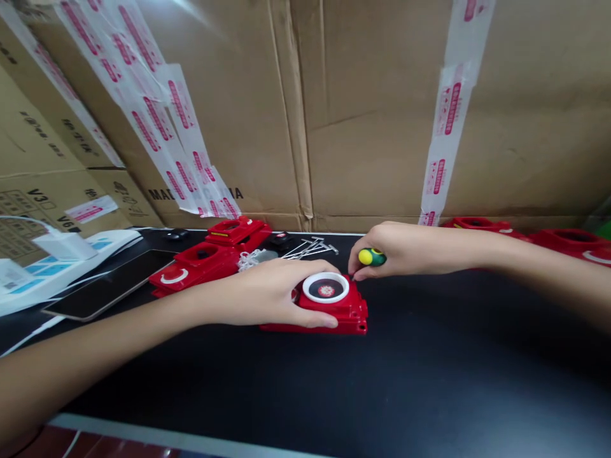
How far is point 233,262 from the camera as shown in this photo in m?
0.350

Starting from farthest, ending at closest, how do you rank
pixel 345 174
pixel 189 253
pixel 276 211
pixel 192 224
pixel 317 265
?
pixel 192 224
pixel 276 211
pixel 345 174
pixel 189 253
pixel 317 265

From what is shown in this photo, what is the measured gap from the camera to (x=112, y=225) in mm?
524

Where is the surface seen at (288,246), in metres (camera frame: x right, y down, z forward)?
(-0.033, 0.045, 0.402)

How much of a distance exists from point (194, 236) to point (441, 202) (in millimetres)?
583

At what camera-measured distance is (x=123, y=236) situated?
46.4 centimetres

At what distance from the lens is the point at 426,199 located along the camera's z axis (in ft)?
1.269

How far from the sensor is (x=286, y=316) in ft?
0.644

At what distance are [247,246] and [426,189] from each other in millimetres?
379

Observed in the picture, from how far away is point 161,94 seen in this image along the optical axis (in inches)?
13.16

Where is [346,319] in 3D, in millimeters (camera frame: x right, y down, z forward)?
(45, 131, 216)

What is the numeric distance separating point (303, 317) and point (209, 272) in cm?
18.4

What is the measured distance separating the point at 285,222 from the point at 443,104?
38.8 cm

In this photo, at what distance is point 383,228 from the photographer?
0.205 m

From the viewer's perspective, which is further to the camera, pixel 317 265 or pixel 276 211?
pixel 276 211

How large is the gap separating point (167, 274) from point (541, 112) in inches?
24.41

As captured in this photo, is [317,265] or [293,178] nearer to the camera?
[317,265]

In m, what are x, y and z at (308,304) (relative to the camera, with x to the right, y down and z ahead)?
(0.003, 0.110, 0.219)

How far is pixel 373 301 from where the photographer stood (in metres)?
0.266

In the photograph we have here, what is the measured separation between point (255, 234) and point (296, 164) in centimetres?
20.6

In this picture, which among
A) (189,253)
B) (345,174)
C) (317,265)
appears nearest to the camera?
(317,265)

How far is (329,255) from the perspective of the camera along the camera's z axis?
394 mm

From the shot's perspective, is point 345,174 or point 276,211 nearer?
point 345,174
